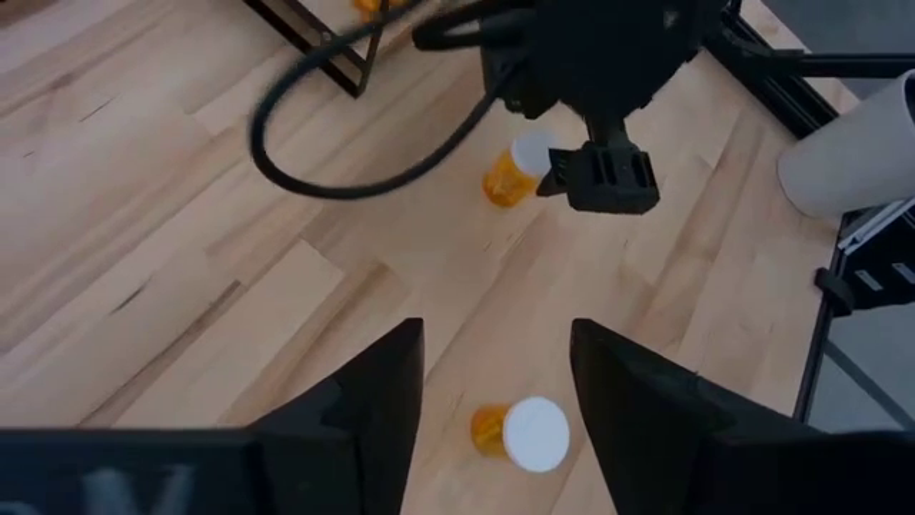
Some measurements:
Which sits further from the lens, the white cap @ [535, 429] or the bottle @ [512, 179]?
bottle
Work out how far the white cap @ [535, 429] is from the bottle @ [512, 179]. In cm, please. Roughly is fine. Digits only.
19
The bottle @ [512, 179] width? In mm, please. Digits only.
37
